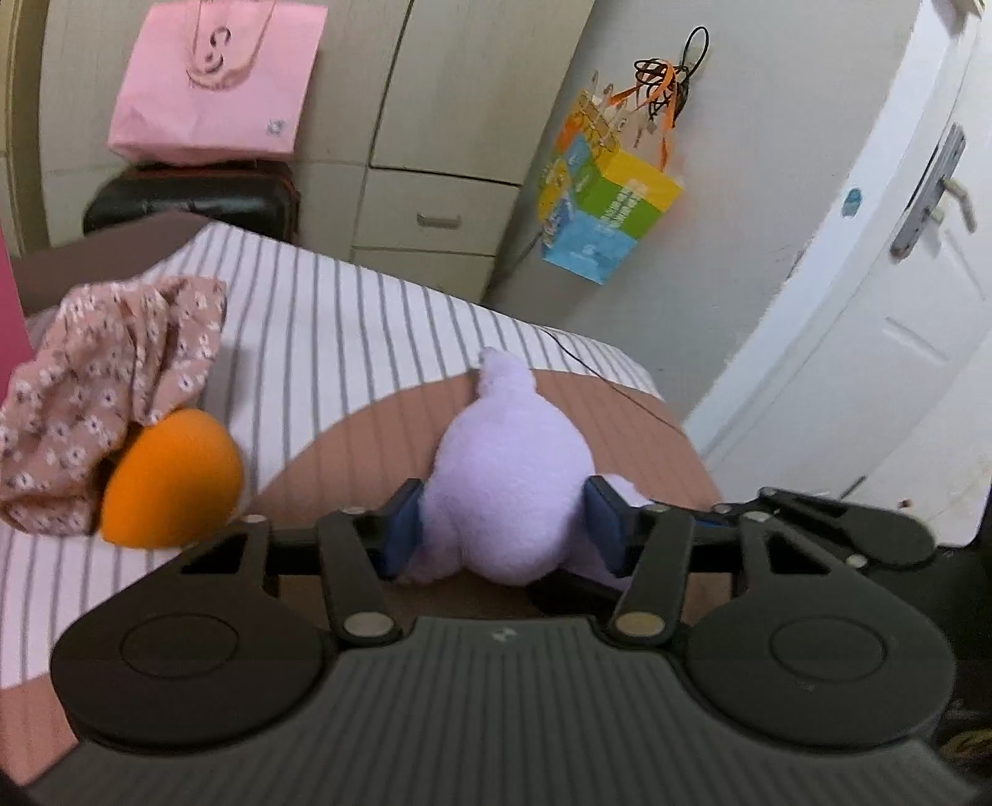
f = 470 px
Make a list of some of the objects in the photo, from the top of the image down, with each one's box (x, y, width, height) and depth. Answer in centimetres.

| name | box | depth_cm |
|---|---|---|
| pink paper bag | [108, 0, 219, 165] | 46.9 |
| beige cabinet | [373, 0, 219, 184] | 74.6 |
| colorful gift bag | [538, 77, 144, 206] | 53.3 |
| black case | [82, 161, 217, 82] | 57.4 |
| beige cabinet | [355, 169, 163, 86] | 89.4 |
| beige cabinet | [353, 249, 141, 52] | 108.6 |
| orange egg-shaped object | [100, 409, 143, 140] | 10.6 |

